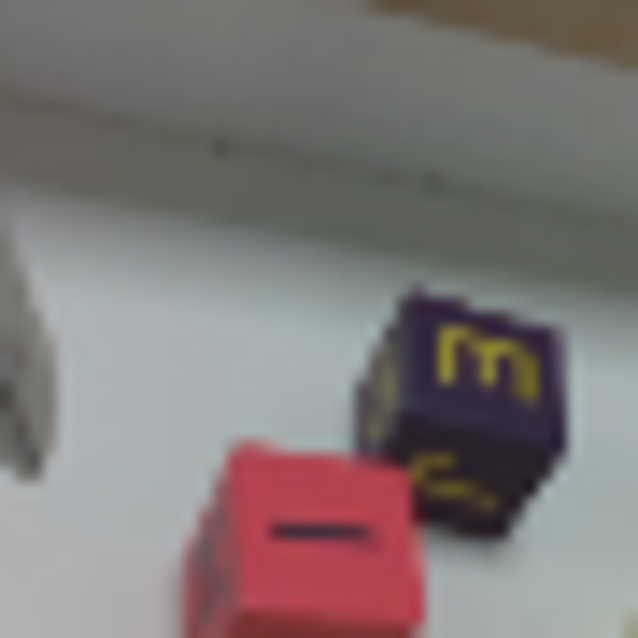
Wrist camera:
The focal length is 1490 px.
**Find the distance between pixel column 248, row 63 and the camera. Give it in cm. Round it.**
36 cm

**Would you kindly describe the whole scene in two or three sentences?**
Two marked cubes, one red and one dark purple, sit near each other on a whitish surface. A grey band runs across behind them, with a brownish area in the top right corner. Part of a grey object shows at the left edge, and the image is rather blurry.

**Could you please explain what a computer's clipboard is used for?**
It temporarily holds copied or cut data so that it can be pasted elsewhere.

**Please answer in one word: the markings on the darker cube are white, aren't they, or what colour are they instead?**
Yellow

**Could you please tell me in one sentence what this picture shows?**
It shows a red cube with a dark line on it and a dark purple cube with yellow markings, both resting on a pale surface.

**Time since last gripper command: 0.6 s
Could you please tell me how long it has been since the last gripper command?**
It has been 0.6 s since the last gripper command.

